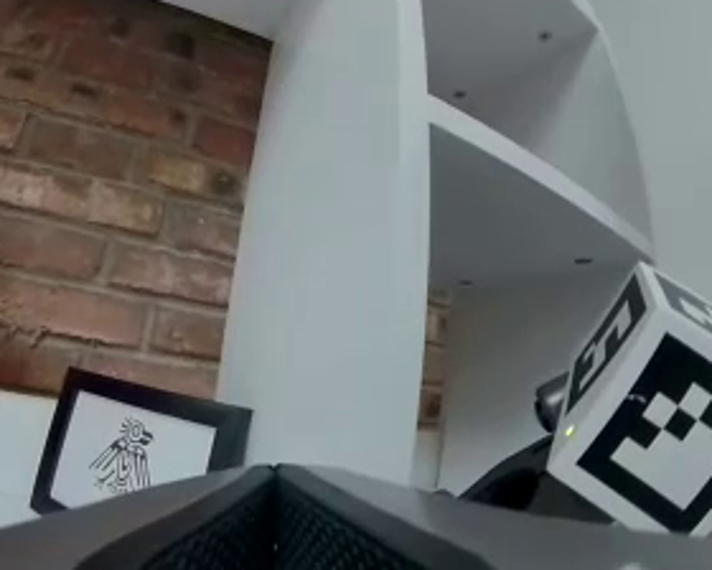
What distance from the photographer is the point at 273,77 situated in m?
0.348

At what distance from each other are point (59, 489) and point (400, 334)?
0.260 meters

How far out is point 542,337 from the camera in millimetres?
361

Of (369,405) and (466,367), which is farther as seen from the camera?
(466,367)

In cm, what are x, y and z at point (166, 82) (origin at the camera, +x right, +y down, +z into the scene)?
(-21.8, -24.5, 38.8)

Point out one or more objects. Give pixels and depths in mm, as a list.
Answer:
- divider (336, 225): 173 mm
- brick back wall (31, 143): 296 mm

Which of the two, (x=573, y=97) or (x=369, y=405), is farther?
(x=573, y=97)

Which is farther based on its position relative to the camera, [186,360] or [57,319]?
[186,360]

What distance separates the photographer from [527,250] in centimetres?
30.0

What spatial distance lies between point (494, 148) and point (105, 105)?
0.402m

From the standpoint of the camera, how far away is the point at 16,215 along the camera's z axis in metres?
0.283

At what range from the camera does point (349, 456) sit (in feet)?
0.451

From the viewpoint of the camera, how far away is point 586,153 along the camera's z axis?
0.351m

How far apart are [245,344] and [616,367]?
214mm

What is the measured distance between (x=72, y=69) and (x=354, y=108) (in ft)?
1.239

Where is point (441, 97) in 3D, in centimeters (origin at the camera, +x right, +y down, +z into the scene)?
(11.7, -24.2, 47.8)

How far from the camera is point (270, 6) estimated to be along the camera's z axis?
13.90 inches

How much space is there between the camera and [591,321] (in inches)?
12.72
